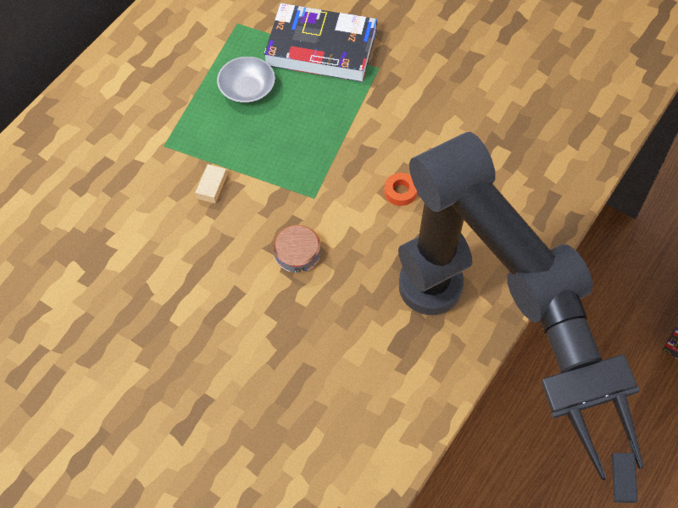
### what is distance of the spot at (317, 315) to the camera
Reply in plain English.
From the lens, the spot at (317, 315) is about 1.82 m away.

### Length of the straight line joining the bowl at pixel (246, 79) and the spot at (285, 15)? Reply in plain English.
The straight-line distance between the bowl at pixel (246, 79) and the spot at (285, 15) is 0.16 m.

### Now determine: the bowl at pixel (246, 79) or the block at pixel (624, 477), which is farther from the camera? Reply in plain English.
Of the two, the bowl at pixel (246, 79) and the block at pixel (624, 477), the farther is the bowl.

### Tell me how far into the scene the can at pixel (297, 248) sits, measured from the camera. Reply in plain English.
The can at pixel (297, 248) appears at a camera distance of 1.84 m.

